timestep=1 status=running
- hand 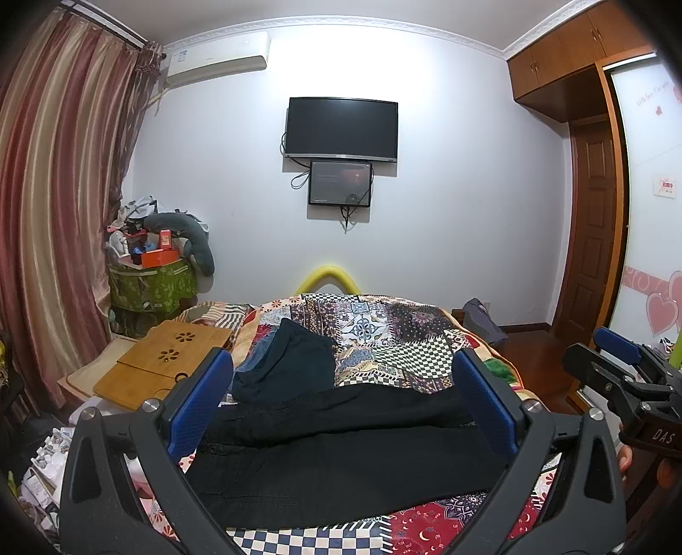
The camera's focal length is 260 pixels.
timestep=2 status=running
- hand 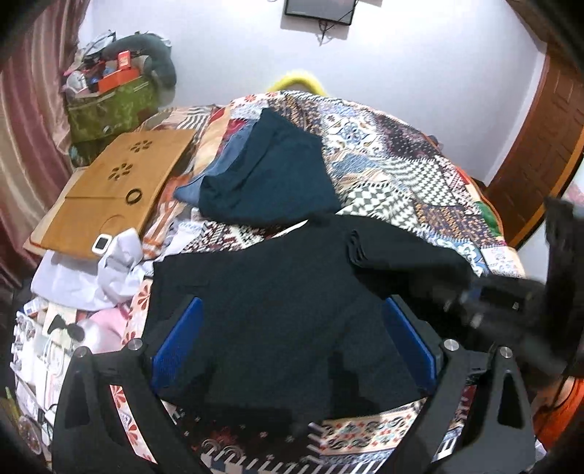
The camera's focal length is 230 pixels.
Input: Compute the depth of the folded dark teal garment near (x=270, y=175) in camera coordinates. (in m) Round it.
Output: 0.4
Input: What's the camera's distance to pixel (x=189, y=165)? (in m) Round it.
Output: 0.6
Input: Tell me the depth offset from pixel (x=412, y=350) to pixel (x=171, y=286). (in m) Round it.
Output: 0.2
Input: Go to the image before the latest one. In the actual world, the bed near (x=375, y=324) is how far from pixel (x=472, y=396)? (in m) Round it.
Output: 0.9
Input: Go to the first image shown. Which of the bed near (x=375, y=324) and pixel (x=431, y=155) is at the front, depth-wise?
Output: bed near (x=375, y=324)
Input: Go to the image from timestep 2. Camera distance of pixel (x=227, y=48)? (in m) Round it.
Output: 1.0
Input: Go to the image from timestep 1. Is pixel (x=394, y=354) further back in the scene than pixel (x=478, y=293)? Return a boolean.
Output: false
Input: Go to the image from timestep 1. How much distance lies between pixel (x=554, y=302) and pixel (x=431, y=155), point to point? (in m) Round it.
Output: 1.8
